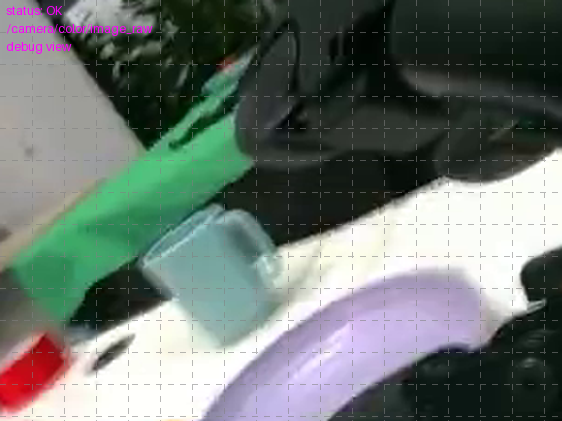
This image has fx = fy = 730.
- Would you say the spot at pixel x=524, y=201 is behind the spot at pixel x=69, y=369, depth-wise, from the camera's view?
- No
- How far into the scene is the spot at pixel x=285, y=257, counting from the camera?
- Somewhere near 72.6 cm.
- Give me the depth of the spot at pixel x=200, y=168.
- Close to 108.0 cm.
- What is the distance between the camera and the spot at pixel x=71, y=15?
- Approximately 464.0 cm.
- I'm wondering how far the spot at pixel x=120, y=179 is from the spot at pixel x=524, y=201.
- About 95.1 cm, straight-line.
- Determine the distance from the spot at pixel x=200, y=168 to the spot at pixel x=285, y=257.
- They're about 38.9 cm apart.
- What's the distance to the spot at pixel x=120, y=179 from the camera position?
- Around 133.0 cm.
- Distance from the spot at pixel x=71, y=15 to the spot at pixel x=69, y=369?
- My estimate is 414.1 cm.
